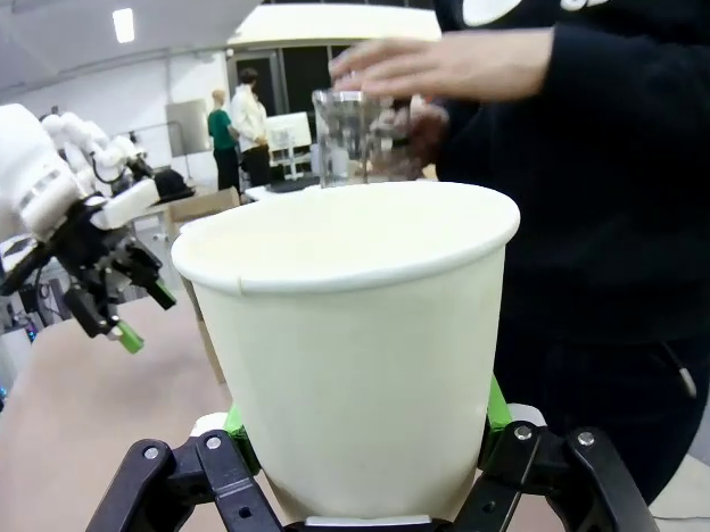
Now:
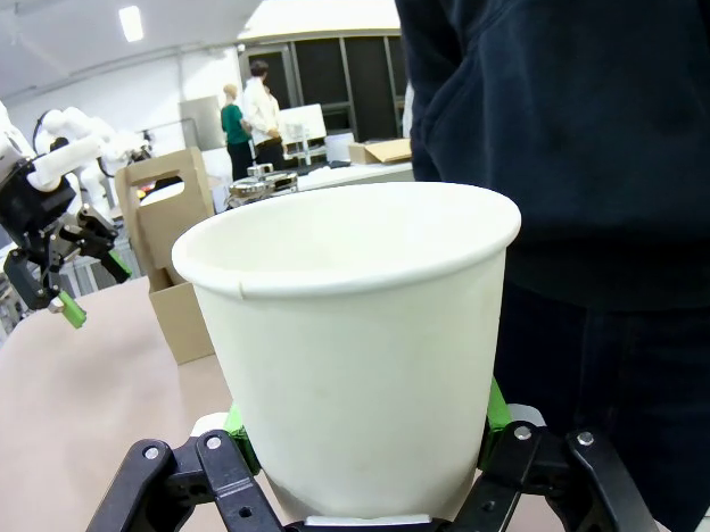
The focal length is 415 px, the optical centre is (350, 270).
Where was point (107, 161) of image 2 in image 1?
[102, 167]
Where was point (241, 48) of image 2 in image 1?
[230, 53]
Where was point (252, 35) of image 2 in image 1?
[241, 41]
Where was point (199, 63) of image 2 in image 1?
[187, 66]
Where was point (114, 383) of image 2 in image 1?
[157, 400]
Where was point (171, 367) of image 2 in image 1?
[211, 386]
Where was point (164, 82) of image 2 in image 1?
[152, 84]
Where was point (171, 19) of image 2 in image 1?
[163, 23]
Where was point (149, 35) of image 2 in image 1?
[141, 38]
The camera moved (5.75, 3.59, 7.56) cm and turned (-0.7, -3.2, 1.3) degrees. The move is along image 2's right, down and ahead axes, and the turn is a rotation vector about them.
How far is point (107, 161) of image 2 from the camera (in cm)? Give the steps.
Same point in image 1: (102, 167)
Lens distortion: too large to triangulate
Depth ≈ 200.6 cm
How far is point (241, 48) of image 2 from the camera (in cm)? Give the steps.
Same point in image 1: (230, 53)
Lens distortion: too large to triangulate
Depth ≈ 555.1 cm
